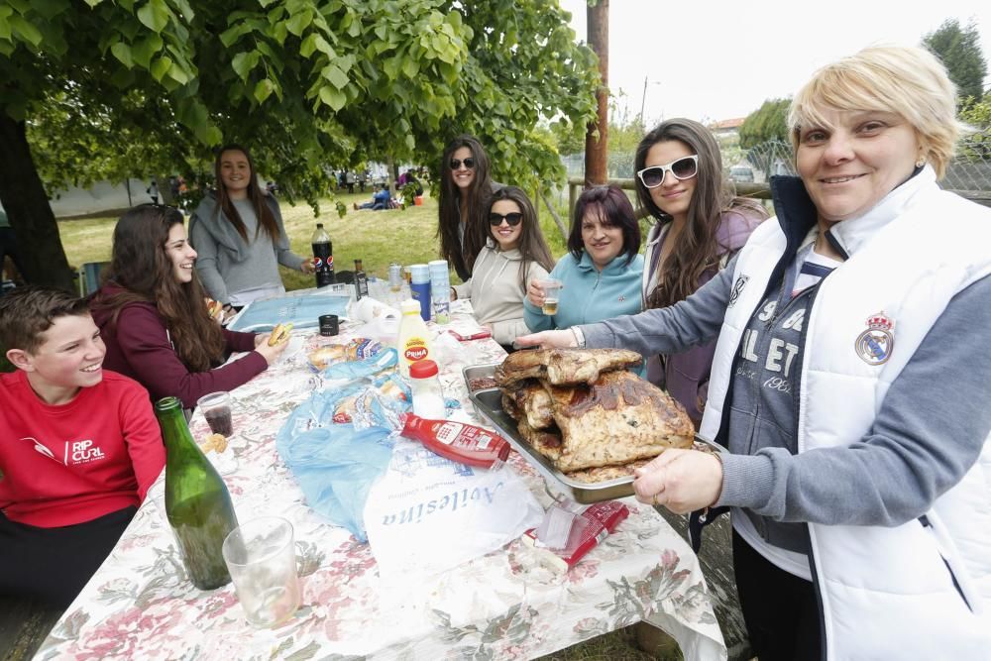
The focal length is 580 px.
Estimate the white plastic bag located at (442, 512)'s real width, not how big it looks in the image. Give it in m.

about 0.277 m

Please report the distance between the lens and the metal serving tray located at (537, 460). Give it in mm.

about 881 mm

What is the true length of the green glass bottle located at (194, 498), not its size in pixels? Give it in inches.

about 12.0 in

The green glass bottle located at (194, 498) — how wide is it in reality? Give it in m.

about 0.099 m

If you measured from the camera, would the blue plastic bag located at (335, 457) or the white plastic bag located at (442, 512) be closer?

the white plastic bag

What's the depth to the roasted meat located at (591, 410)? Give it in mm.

about 889 mm

